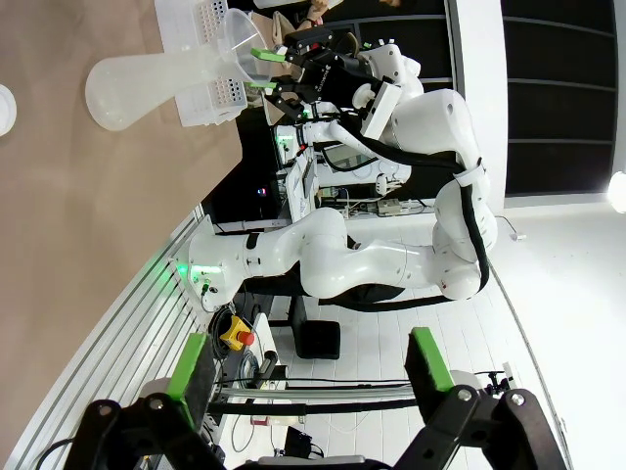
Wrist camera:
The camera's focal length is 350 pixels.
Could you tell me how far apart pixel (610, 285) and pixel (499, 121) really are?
Approximately 2.45 m
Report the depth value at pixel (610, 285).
Approximately 2.87 m
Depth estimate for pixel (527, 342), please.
Approximately 2.59 m
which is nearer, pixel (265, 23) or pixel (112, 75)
Pixel (112, 75)
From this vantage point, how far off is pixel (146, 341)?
Approximately 0.65 m
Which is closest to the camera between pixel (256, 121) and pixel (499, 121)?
Pixel (256, 121)
